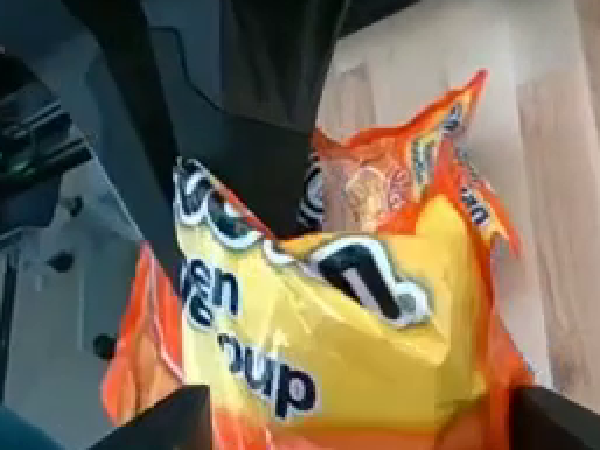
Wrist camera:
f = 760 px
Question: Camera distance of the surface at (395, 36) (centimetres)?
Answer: 56.5

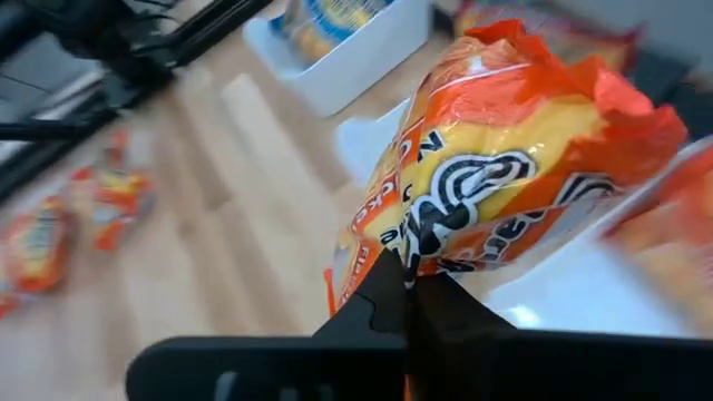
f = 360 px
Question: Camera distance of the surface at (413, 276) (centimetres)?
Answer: 8.4

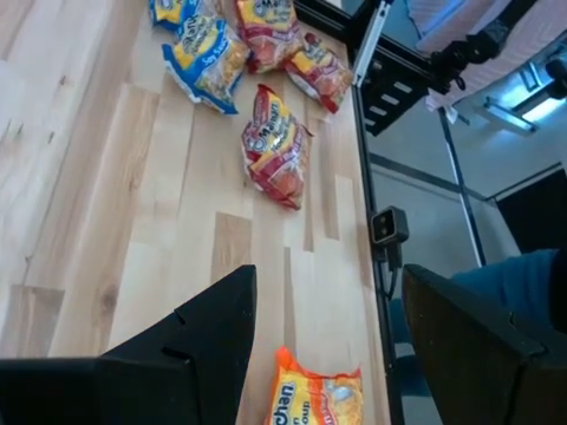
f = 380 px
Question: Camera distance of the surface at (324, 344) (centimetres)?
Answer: 44.6

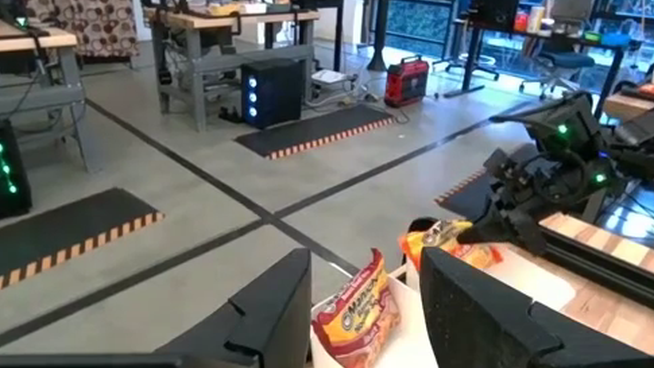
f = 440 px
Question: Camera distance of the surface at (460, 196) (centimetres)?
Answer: 258.0

